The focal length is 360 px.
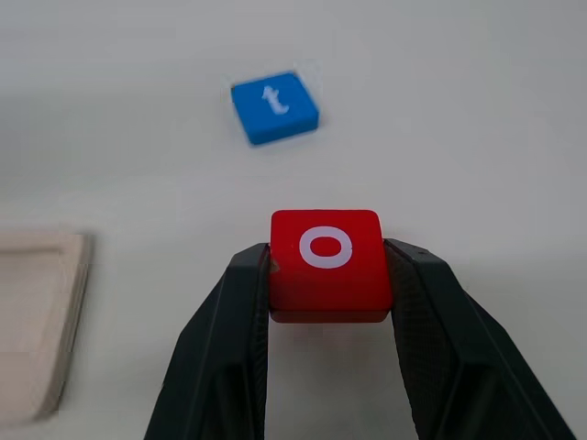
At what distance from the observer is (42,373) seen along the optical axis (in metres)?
0.104

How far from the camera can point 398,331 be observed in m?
0.086

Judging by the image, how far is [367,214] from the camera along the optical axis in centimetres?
10.4

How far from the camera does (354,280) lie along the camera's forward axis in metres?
0.090

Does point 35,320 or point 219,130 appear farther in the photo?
point 219,130

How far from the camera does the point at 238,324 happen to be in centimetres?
6.5

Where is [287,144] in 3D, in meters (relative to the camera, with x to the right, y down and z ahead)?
(-0.001, -0.033, 0.159)

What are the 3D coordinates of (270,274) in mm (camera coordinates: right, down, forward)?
(-5, 14, 91)

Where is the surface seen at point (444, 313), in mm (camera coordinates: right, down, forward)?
(28, 17, 66)

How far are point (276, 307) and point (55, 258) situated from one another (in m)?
0.088

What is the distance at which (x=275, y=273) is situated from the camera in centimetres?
9.2

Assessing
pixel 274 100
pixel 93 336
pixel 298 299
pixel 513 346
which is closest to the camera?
pixel 513 346

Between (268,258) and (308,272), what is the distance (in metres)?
0.011

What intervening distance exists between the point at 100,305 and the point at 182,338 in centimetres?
6.7

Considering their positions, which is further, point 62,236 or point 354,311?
point 62,236

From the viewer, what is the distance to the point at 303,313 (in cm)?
8.8

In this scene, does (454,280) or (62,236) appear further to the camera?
(62,236)

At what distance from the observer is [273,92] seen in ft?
0.531

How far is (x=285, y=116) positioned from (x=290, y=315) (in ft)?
0.309

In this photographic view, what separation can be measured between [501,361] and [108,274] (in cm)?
11.6

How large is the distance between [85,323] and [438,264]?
0.106 meters

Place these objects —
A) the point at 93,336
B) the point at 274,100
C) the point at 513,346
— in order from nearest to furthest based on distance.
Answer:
1. the point at 513,346
2. the point at 93,336
3. the point at 274,100

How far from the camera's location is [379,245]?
0.316 ft
